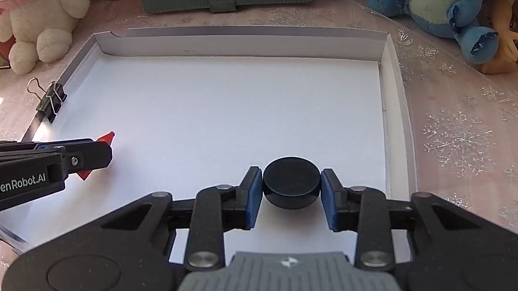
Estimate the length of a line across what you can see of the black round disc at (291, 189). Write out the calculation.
Actual span ≈ 2.8 cm
Edge pixels: (291, 156), (291, 209)
Apparent span = 209 − 156 = 53 px
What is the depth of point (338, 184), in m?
0.113
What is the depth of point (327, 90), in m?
0.232
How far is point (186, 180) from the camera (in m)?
0.189
